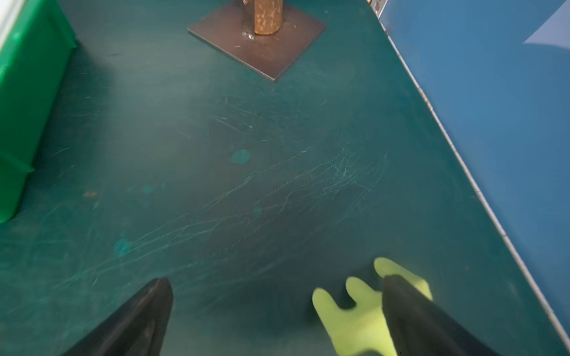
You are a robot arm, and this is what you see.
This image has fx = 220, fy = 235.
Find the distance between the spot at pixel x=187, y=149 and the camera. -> The estimated depth of the spot at pixel x=187, y=149 from the camera is 21.1 cm.
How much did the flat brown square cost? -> I can't tell its price from a photo.
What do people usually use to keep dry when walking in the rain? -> An umbrella or a raincoat
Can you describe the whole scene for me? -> I see a scratched, dark green surface with a bright green object at the left and a blue panel along the right. A brown square with an upright brown piece on it is at the top. A pale green shape with rounded, finger-like prongs is near the bottom, partly behind one of my dark fingers.
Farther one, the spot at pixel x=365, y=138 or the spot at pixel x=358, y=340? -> Between the spot at pixel x=365, y=138 and the spot at pixel x=358, y=340, the greater distance from the camera belongs to the spot at pixel x=365, y=138.
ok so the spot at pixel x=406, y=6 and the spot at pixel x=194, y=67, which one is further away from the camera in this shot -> Of the two, the spot at pixel x=406, y=6 and the spot at pixel x=194, y=67, the farther is the spot at pixel x=406, y=6.
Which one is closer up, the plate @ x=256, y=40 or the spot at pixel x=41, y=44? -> In this photo, of the plate @ x=256, y=40 and the spot at pixel x=41, y=44, the one closer to the camera is the spot at pixel x=41, y=44.
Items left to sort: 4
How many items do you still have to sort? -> 4 items
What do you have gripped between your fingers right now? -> Nothing that I can see.
